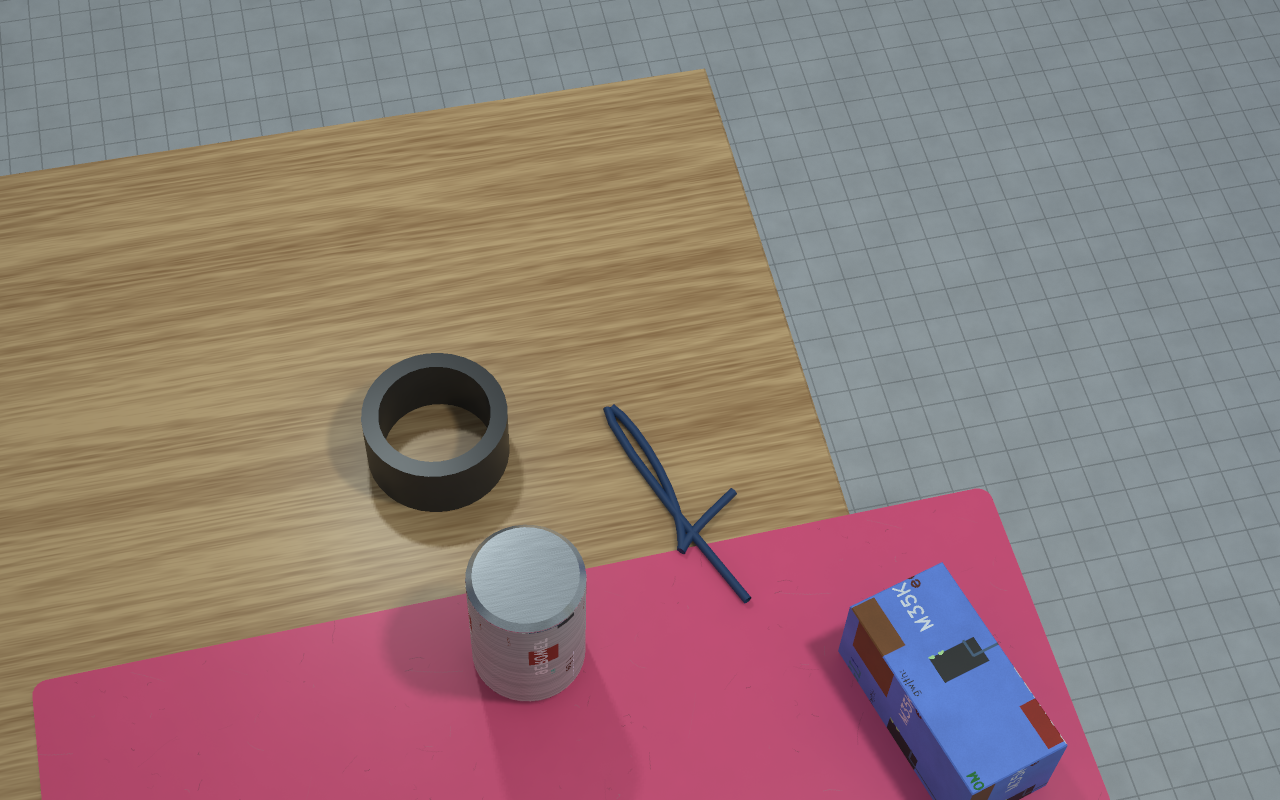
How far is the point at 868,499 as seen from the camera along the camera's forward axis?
220.7 cm

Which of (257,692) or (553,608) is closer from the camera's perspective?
(553,608)

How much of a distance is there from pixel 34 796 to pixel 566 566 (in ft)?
1.20

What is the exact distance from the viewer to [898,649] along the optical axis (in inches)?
48.46

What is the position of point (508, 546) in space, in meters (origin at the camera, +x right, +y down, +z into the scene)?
(-0.081, 0.090, 1.213)

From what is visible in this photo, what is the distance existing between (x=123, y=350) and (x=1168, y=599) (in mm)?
1225

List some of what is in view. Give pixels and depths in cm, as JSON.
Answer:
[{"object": "can", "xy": [527, 612], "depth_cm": 119.0}, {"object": "box", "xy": [949, 692], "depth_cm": 121.6}]

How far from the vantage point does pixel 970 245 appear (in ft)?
7.88

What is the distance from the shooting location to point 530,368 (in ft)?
4.65

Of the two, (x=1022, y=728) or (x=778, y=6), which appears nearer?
(x=1022, y=728)

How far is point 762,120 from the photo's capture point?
8.200ft

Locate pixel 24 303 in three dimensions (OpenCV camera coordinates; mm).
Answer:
(-447, -70, 1434)

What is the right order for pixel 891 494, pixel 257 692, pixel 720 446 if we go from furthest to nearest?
pixel 891 494
pixel 720 446
pixel 257 692

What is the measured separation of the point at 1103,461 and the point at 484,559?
47.54 inches

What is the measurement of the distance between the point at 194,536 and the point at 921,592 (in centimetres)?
48.8

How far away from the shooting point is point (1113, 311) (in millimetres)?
2356

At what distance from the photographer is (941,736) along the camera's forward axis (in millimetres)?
1200

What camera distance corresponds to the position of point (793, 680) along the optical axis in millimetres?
1291
